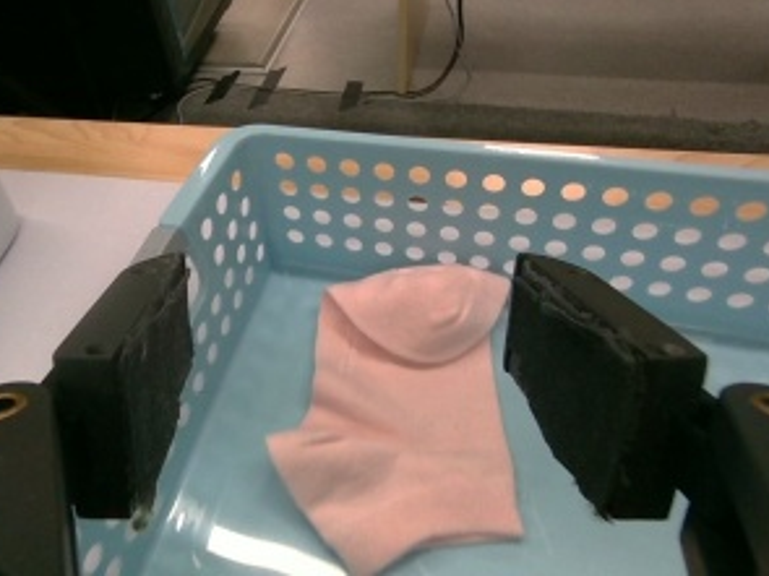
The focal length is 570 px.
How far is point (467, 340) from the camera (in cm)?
24.6
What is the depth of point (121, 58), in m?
1.46
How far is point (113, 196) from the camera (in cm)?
36.1
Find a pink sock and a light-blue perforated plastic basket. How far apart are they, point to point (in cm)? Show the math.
Pink sock: at (392, 462), depth ≈ 21.7 cm
Light-blue perforated plastic basket: at (306, 209), depth ≈ 27.2 cm
Gap in the image plane ≈ 10.7 cm
Depth gap = 27.2 − 21.7 = 5.5 cm
Total distance = √(gap in the image plane² + depth gap²) = √(10.7² + 5.5²) = 12.0 cm
